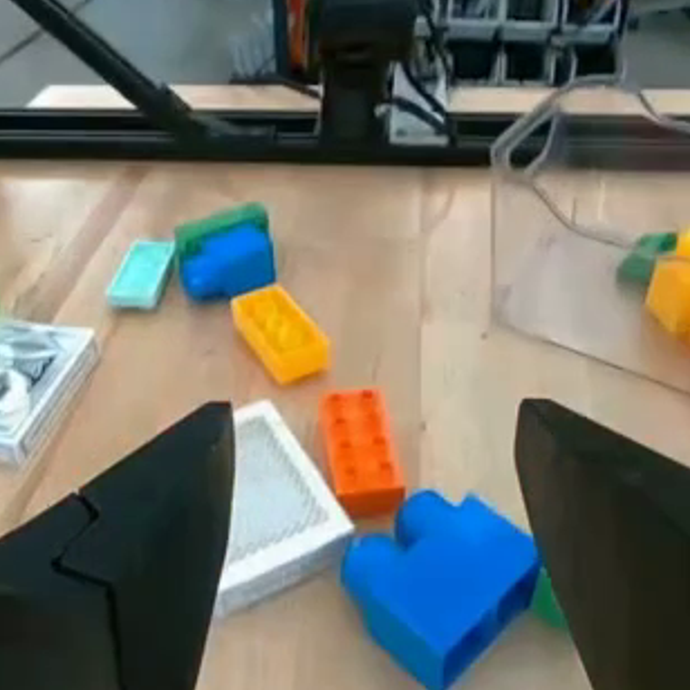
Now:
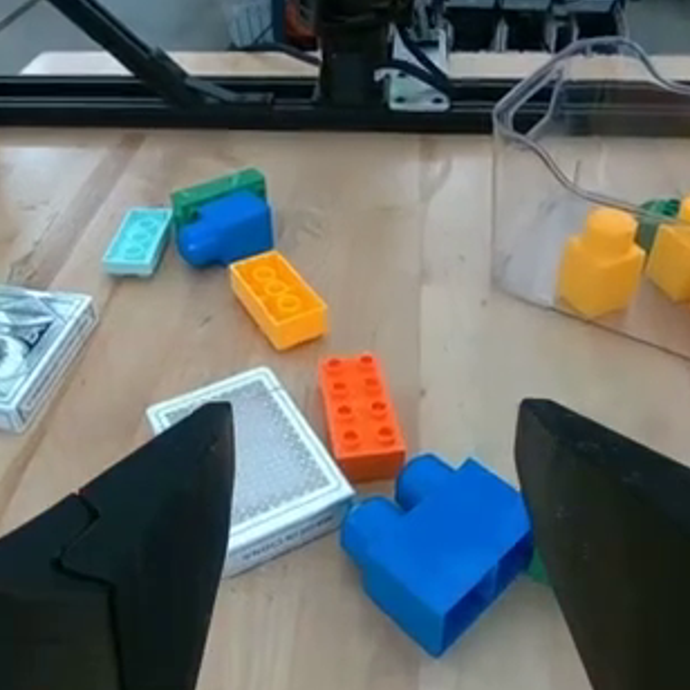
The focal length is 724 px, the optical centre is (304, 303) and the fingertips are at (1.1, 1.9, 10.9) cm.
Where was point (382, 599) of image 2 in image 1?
[383, 638]
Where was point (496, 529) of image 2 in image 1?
[496, 566]
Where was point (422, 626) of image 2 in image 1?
[423, 665]
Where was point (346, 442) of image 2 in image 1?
[346, 478]
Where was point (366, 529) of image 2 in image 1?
[366, 567]
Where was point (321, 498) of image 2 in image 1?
[321, 534]
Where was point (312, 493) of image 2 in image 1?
[313, 530]
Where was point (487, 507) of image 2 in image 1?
[487, 544]
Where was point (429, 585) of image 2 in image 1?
[429, 624]
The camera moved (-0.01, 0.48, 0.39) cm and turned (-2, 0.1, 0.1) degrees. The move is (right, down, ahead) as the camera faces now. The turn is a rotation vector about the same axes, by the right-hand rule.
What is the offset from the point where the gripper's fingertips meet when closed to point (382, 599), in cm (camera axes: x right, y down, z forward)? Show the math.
In image 1: (383, 638)
Lens distortion: small
With the camera's turn undone = (383, 638) rotated by (2, -0.1, -0.1) degrees = (381, 608)
Disparity in y = 608 − 599 = 9 px, too small to triangulate
Depth ≈ 28.0 cm
Right of the camera = (x − centre x) × depth / focal length = (382 − 304) × 28.0 / 724 = 3.0 cm
Down from the camera = (y − centre y) × depth / focal length = (599 − 303) × 28.0 / 724 = 11.4 cm
From the fingertips = (right, down, depth) − fingertips = (3.0, 11.4, 28.0) − (1.1, 1.9, 10.9) = (1.9, 9.5, 17.1) cm
If I closed now, would that point be between the fingertips? no
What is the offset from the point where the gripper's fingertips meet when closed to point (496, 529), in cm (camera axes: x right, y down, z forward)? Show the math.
In image 1: (496, 566)
Lens distortion: small
With the camera's turn undone = (496, 566) rotated by (2, -0.1, -0.1) degrees = (493, 537)
Disparity in y = 537 − 529 = 8 px, too small to triangulate
Depth ≈ 27.6 cm
Right of the camera = (x − centre x) × depth / focal length = (496 − 304) × 27.6 / 724 = 7.3 cm
Down from the camera = (y − centre y) × depth / focal length = (529 − 303) × 27.6 / 724 = 8.6 cm
From the fingertips = (right, down, depth) − fingertips = (7.3, 8.6, 27.6) − (1.1, 1.9, 10.9) = (6.2, 6.7, 16.7) cm
If I closed now, would that point be between the fingertips? no
